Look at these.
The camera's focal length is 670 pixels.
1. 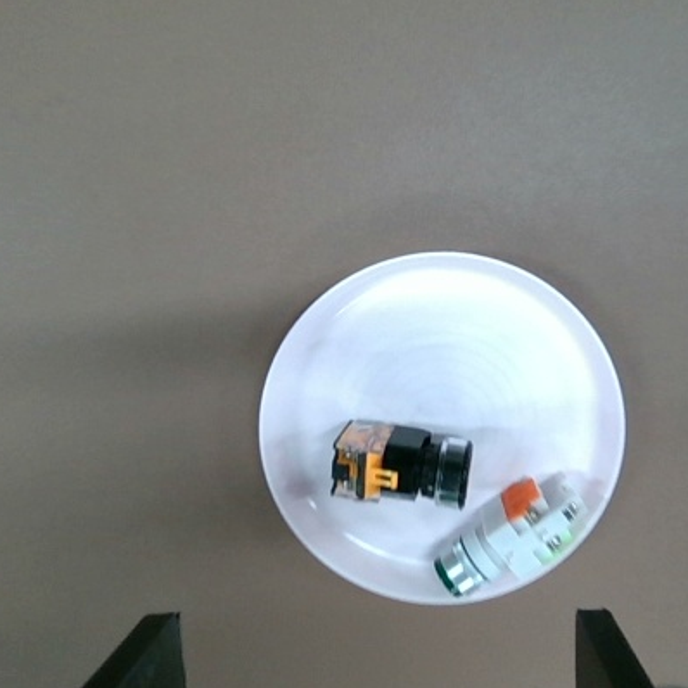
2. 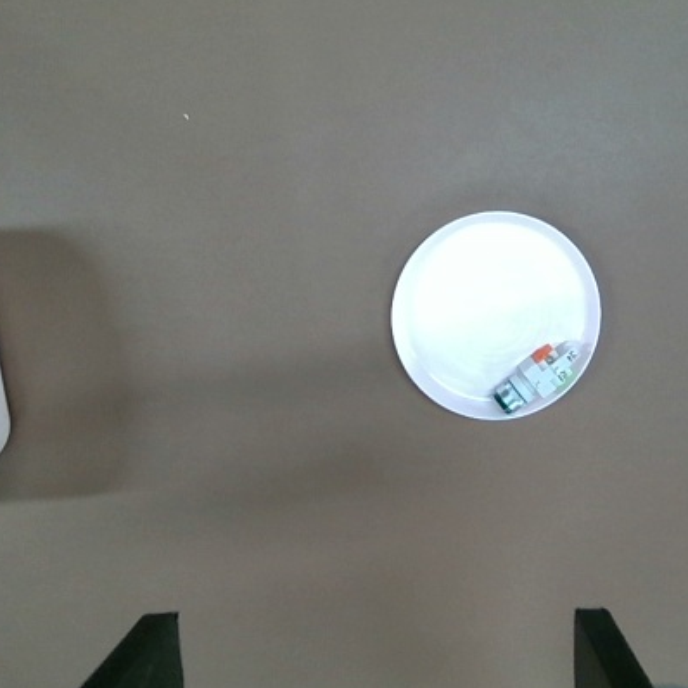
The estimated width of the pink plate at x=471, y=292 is 19 cm.
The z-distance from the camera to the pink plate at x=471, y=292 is 60 cm.
